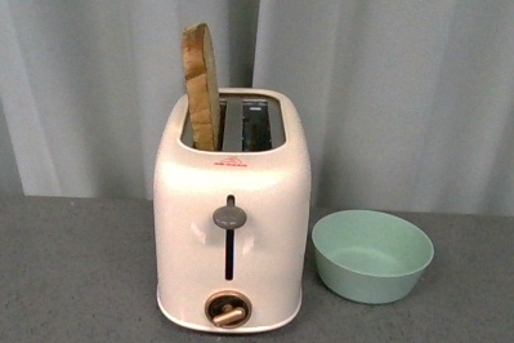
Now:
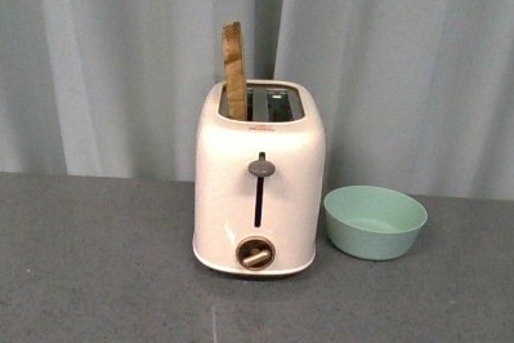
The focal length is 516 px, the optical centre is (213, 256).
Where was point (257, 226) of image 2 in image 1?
[228, 279]
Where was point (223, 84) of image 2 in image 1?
[187, 101]
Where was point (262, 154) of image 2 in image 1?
[231, 198]
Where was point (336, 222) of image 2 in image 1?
[327, 261]
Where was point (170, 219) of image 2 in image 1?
[136, 252]
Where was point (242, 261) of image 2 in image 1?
[213, 319]
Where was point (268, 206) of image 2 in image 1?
[241, 258]
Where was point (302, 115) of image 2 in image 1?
[282, 139]
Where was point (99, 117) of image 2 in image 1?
[53, 131]
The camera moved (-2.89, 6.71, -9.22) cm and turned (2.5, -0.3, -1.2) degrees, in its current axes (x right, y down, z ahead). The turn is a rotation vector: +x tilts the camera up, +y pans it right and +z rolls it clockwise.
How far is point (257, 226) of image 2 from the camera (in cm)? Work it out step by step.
Match in image 1: (228, 279)
Lens distortion: small
Without the rotation = (228, 279) rotated by (-2.5, 0.3, 1.2) degrees = (230, 302)
Disparity in y = 302 − 226 = 76 px
Pixels from centre = 302 − 256 = 46 px
Depth = (focal length × move down − pixels from centre × move ahead) ÷ disparity = (516 × 6.71 − 46 × (-9.22)) ÷ 76 = (3462.36 − (-424.12)) ÷ 76 = 3886.48 ÷ 76 = 51.1 cm
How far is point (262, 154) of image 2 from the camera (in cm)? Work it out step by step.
Match in image 1: (231, 198)
Lens distortion: small
Without the rotation = (231, 198) rotated by (-2.5, 0.3, 1.2) degrees = (235, 221)
Disparity in y = 221 − 154 = 67 px
Pixels from centre = 221 − 256 = -35 px
Depth = (focal length × move down − pixels from centre × move ahead) ÷ disparity = (516 × 6.71 − (-35) × (-9.22)) ÷ 67 = (3462.36 − 322.7) ÷ 67 = 3139.66 ÷ 67 = 46.9 cm
